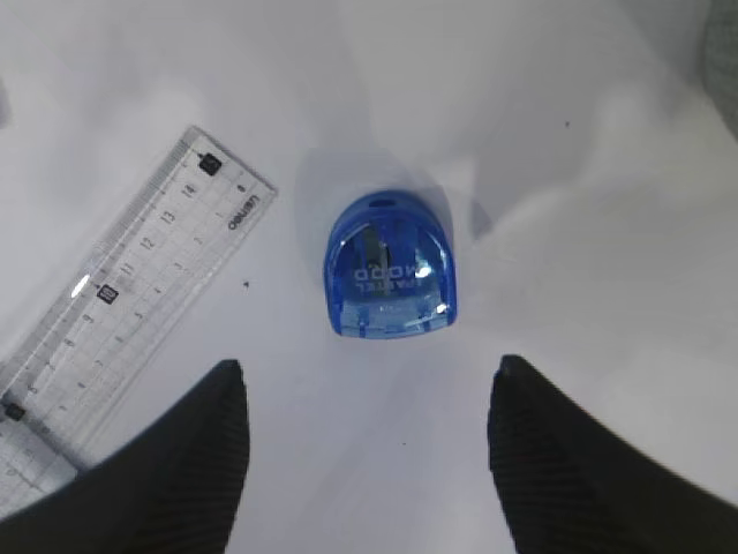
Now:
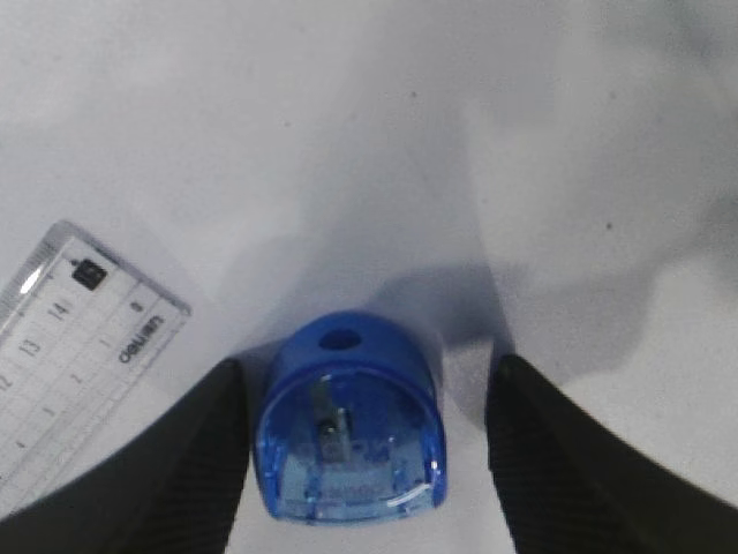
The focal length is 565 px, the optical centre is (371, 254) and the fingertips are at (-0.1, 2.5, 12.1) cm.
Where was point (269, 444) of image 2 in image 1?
[334, 281]
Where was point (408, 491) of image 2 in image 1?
[431, 313]
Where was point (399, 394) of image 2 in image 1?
[425, 239]
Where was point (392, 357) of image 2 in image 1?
[419, 214]
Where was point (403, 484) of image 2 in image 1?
[426, 310]
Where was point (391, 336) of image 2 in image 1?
[418, 204]
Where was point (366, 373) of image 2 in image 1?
[401, 219]
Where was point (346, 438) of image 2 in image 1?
[386, 272]
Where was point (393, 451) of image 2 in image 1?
[419, 286]
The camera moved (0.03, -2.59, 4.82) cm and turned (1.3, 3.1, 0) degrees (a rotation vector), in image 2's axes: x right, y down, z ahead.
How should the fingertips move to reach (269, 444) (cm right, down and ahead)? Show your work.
In image 1: (334, 281)
Lens distortion: small
Corrected for the turn = (334, 281) rotated by (-1.3, -3.1, 0) degrees = (303, 294)
Disparity in y = 294 - 444 = -150 px
Pixels from centre = 294 - 254 = 40 px
Depth = (focal length × move down - pixels from centre × move ahead) / disparity = (565 × (-2.59) - 40 × 4.82) / (-150) = (-1463.35 - 192.8) / (-150) = -1656.15 / (-150) = 11.0 cm
Right of the camera = (x - centre x) × depth / focal length = (269 - 371) × 11.0 / 565 = -2.0 cm
Down from the camera = (y - centre y) × depth / focal length = (444 - 254) × 11.0 / 565 = 3.7 cm
From the fingertips = (right, down, depth) - fingertips = (-2.0, 3.7, 11.0) - (-0.1, 2.5, 12.1) = (-1.9, 1.2, -1.1) cm
Between the fingers? yes
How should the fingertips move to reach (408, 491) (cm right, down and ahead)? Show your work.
In image 1: (431, 313)
Lens distortion: small
Corrected for the turn = (431, 313) rotated by (-1.3, -3.1, 0) degrees = (400, 326)
Disparity in y = 326 - 491 = -165 px
Pixels from centre = 326 - 254 = 72 px
Depth = (focal length × move down - pixels from centre × move ahead) / disparity = (565 × (-2.59) - 72 × 4.82) / (-165) = (-1463.35 - 347.04) / (-165) = -1810.39 / (-165) = 11.0 cm
Right of the camera = (x - centre x) × depth / focal length = (408 - 371) × 11.0 / 565 = 0.7 cm
Down from the camera = (y - centre y) × depth / focal length = (491 - 254) × 11.0 / 565 = 4.6 cm
From the fingertips = (right, down, depth) - fingertips = (0.7, 4.6, 11.0) - (-0.1, 2.5, 12.1) = (0.8, 2.1, -1.1) cm
Between the fingers? maybe
